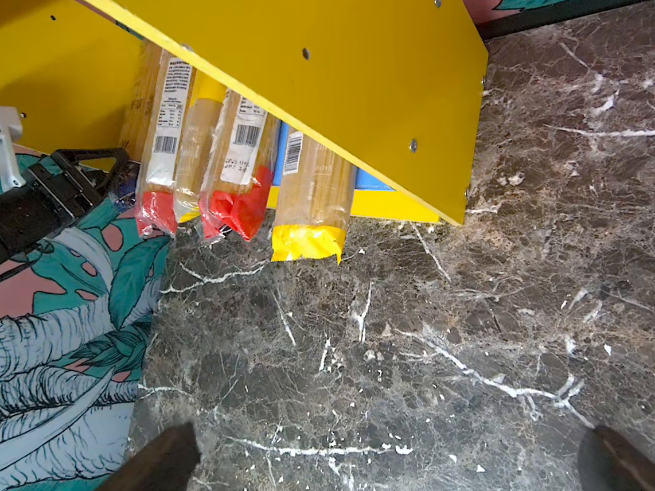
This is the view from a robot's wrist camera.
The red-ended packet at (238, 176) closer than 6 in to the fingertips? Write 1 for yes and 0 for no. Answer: 0
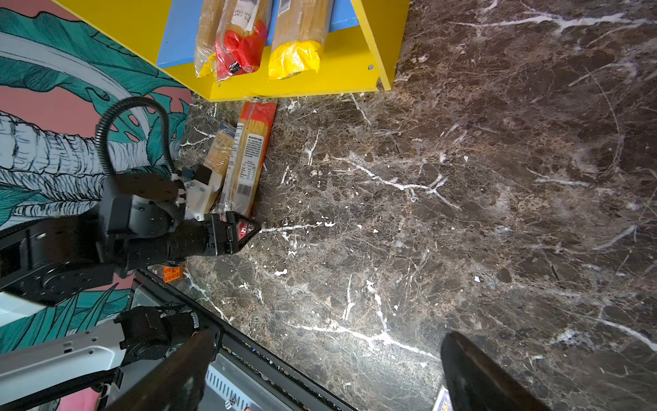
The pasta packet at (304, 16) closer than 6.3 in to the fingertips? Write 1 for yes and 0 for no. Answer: 0
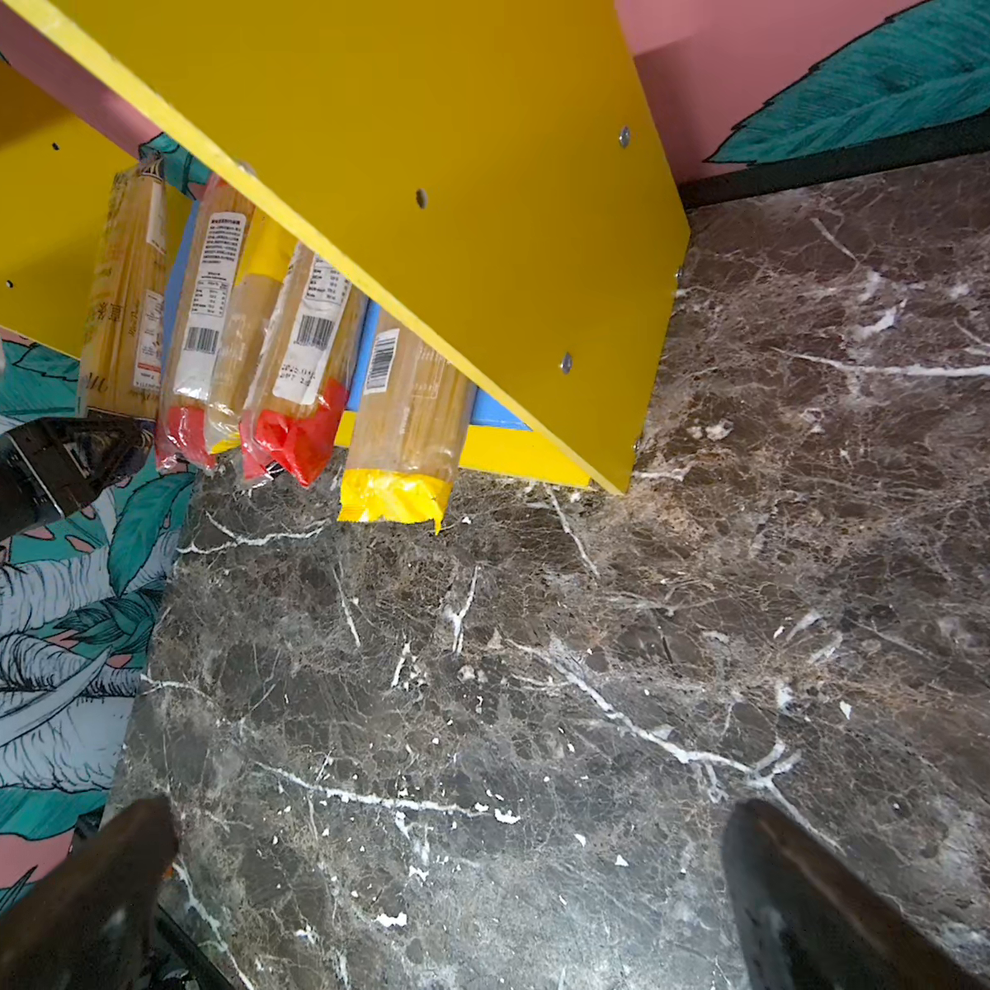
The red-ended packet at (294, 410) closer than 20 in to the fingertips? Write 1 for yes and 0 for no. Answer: 1
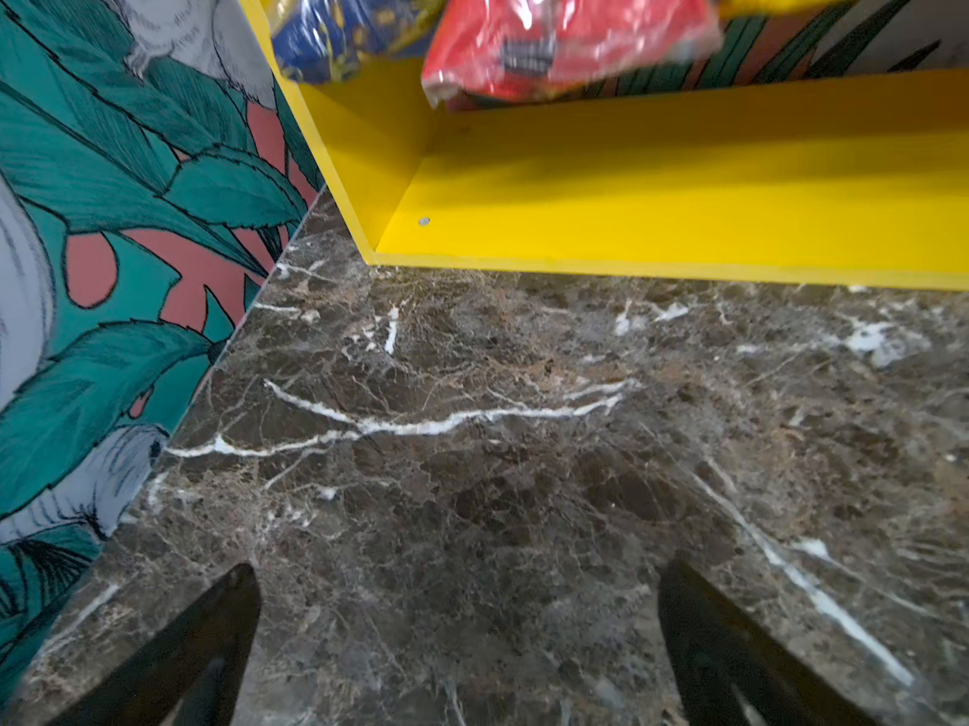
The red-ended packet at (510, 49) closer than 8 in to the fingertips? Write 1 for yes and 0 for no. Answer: 1
